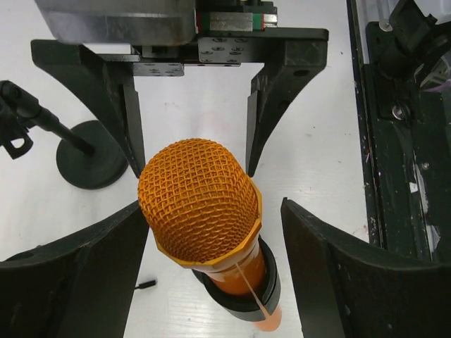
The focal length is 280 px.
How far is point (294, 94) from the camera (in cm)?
16.1
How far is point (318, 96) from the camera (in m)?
0.477
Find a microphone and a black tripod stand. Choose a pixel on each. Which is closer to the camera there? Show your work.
Microphone: pixel (201, 203), depth ~ 10.0 cm
Black tripod stand: pixel (91, 162), depth ~ 42.4 cm
Compare the depths: 10.0 < 42.4
Answer: microphone
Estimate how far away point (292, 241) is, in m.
0.127
